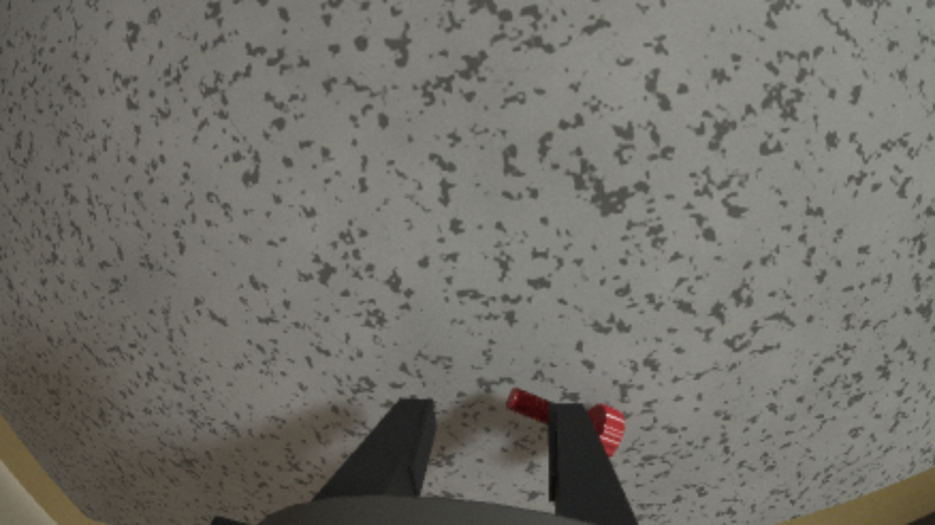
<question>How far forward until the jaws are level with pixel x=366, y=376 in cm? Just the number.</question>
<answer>1.5</answer>
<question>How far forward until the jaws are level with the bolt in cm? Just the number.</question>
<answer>0.9</answer>
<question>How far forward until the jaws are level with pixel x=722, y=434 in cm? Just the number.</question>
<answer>1.4</answer>
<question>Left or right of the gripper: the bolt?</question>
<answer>right</answer>
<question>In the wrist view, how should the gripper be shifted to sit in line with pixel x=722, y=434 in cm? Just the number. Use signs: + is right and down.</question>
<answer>(6.4, 2.3)</answer>
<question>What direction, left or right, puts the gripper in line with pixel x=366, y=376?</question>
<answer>left</answer>
